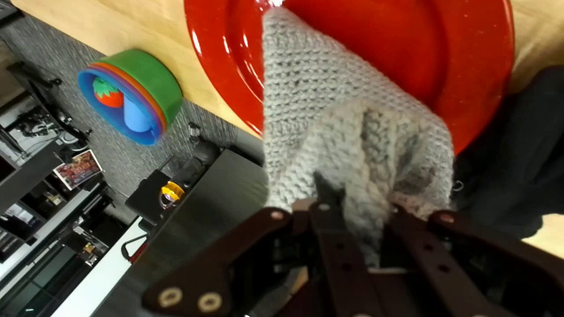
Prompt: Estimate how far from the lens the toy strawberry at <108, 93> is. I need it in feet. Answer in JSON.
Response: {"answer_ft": 1.3}

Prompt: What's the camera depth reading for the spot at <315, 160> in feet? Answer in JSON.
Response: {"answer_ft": 0.5}

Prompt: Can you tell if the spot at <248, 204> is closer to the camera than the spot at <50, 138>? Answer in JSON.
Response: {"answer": true}

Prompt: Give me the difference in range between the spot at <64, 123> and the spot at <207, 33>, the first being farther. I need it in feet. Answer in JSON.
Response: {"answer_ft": 12.6}

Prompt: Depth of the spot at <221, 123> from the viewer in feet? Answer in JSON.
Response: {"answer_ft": 7.5}

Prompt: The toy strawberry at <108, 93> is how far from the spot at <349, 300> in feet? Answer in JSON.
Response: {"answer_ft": 1.4}

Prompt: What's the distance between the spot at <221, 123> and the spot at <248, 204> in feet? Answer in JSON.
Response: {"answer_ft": 2.0}

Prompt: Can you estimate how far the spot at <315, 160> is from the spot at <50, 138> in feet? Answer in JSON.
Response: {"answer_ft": 17.2}

